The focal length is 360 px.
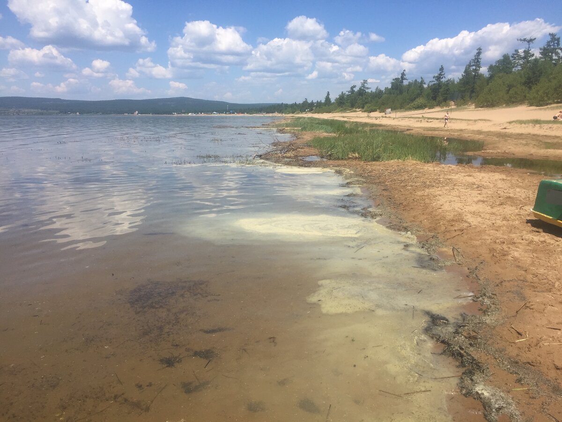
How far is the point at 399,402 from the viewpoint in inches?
119

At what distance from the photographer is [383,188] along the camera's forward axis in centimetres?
1092

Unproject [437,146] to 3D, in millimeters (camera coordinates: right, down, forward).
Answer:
(9426, -3858, 21484)

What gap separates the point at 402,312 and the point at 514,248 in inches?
111

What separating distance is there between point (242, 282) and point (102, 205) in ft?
18.7

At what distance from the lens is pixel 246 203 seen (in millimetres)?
9344

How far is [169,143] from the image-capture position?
2692cm

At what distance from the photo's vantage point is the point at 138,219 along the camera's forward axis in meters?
7.88

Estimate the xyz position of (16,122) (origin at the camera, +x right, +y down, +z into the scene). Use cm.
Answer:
(-4929, -1655, 6638)

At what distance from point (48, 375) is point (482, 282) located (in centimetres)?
525

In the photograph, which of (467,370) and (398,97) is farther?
(398,97)

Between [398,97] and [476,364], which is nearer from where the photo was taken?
[476,364]

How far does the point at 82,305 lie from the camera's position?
4.43 m

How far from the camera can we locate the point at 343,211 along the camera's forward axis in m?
8.59

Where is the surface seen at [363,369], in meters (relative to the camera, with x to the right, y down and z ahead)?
(0.78, 1.51, 3.39)

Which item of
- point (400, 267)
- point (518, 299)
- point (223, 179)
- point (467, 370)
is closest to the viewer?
point (467, 370)

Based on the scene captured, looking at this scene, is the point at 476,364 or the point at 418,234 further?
the point at 418,234

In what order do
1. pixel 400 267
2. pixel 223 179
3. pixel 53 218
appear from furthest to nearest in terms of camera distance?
1. pixel 223 179
2. pixel 53 218
3. pixel 400 267

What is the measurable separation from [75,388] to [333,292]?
3.04 meters

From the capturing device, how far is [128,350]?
3.65 m

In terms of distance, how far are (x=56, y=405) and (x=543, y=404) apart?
402 cm

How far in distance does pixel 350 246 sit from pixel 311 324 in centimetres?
246

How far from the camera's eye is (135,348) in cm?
368
